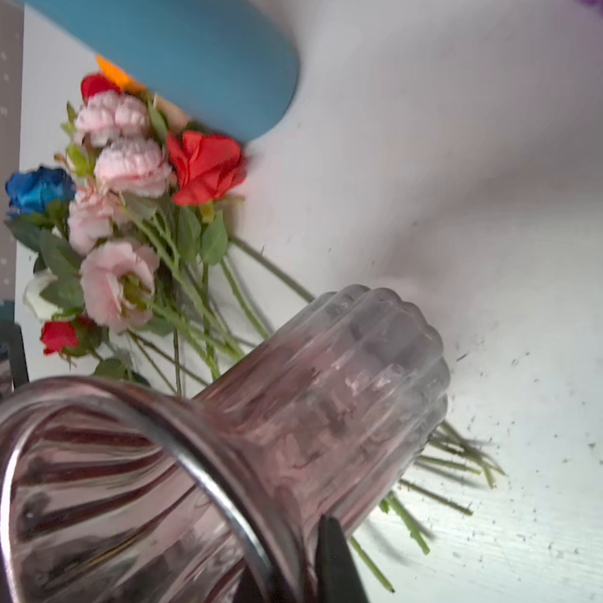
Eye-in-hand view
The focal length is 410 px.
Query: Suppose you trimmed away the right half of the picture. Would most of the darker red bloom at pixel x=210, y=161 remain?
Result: Yes
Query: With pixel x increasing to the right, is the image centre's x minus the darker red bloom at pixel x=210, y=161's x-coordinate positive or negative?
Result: Positive
